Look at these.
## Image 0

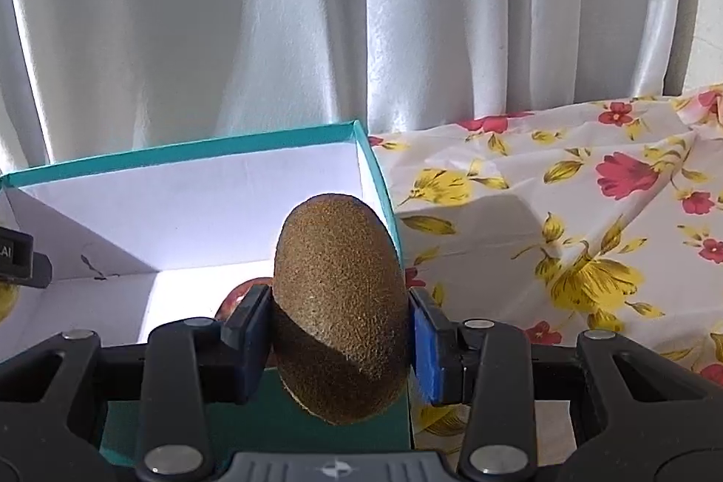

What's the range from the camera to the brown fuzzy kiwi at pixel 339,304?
12 cm
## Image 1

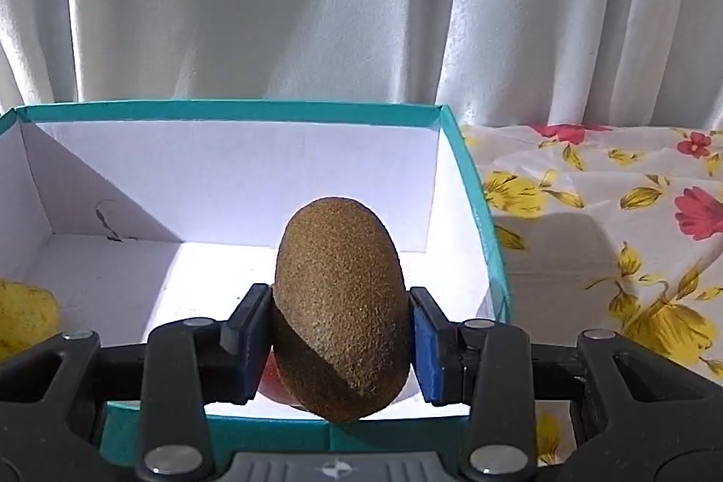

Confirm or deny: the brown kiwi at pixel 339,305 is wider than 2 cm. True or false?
true
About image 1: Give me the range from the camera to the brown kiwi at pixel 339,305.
11 cm
